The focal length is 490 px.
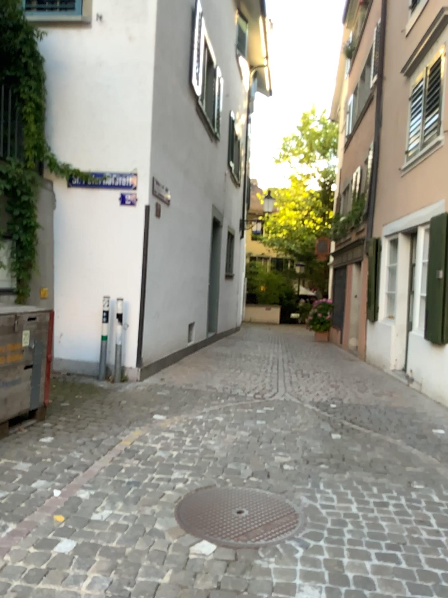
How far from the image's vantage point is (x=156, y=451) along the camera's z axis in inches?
142

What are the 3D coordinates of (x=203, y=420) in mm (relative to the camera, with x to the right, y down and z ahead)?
(-183, 1166, 4488)

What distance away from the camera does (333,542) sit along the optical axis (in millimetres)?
2439

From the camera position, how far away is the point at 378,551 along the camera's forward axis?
2.36 m

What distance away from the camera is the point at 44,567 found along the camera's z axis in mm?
2111

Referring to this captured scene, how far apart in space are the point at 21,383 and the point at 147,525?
1870 mm

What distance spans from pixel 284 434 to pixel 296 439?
14cm

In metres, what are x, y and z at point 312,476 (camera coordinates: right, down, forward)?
(0.60, 1.23, 3.28)

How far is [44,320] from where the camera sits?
4.03m

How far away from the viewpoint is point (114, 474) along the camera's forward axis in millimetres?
3145

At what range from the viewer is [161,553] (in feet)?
7.42

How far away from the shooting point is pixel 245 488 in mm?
3051

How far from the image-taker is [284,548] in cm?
236

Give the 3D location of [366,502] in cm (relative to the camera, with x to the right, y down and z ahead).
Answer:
(85, 124, 291)

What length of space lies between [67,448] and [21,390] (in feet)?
2.20
